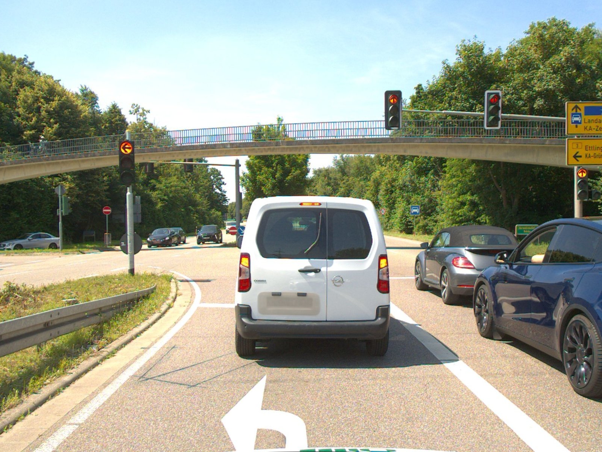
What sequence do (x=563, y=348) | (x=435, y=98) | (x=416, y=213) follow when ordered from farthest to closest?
(x=416, y=213) → (x=435, y=98) → (x=563, y=348)

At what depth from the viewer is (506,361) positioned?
669 centimetres

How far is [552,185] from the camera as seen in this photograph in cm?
4800

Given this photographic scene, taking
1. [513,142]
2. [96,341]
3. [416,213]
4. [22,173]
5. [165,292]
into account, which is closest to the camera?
[96,341]

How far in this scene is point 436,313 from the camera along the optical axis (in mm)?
10484

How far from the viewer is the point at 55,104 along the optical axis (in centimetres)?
5801

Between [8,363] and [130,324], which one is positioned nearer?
[8,363]

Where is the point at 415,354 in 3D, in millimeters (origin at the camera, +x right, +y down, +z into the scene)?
(1359, 1454, 7199)

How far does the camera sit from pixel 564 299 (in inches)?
234

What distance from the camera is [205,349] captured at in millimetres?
7422

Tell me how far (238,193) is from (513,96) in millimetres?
18825

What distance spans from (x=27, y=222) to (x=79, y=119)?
1107cm

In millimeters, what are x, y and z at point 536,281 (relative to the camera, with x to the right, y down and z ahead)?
(2626, 589, 6707)

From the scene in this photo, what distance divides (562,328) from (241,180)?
44552 mm

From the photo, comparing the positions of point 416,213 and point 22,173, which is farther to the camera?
point 416,213

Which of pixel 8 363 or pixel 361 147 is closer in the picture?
pixel 8 363

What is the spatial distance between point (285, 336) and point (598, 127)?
66.3 ft

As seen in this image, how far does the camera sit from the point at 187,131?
39480mm

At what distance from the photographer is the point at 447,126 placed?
39.2 metres

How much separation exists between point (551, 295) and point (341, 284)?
220 cm

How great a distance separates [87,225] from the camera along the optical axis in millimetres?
69590

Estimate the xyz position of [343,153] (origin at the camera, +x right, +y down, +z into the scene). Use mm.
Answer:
(2662, -4324, 38155)

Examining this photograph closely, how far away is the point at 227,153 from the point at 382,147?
10.1m
